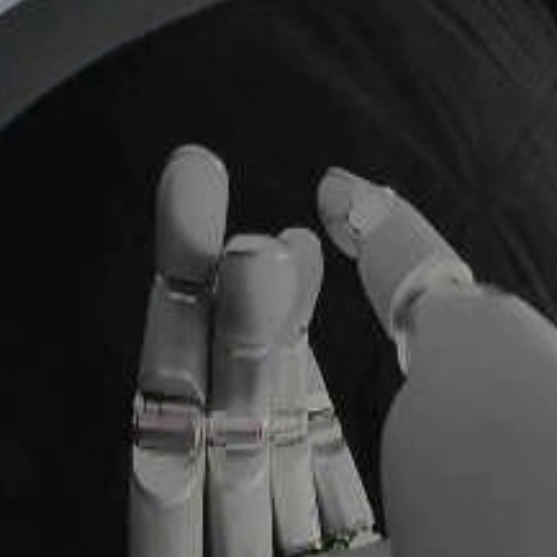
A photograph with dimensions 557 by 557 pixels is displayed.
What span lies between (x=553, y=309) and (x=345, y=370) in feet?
2.452

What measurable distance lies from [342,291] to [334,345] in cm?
8.0

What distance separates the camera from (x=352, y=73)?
2.590 ft

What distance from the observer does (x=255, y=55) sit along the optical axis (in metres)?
0.707

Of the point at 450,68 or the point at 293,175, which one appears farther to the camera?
the point at 450,68

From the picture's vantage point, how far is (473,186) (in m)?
0.830

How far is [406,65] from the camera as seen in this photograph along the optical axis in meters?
0.874

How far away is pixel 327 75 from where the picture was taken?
757 millimetres

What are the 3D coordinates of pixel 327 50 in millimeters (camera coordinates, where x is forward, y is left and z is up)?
(782, -94, 442)

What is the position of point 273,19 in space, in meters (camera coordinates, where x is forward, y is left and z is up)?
(0.753, 0.037, 0.482)

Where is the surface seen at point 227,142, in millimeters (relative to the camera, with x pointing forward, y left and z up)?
(626, 97, 195)

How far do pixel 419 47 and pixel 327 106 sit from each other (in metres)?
0.453

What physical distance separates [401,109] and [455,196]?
225mm

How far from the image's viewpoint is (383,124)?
0.773m

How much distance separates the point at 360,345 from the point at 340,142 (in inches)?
13.75

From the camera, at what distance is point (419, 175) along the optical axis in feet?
2.507

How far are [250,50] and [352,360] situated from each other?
55.3 cm

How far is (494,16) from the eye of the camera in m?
1.240

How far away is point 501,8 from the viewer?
4.306ft
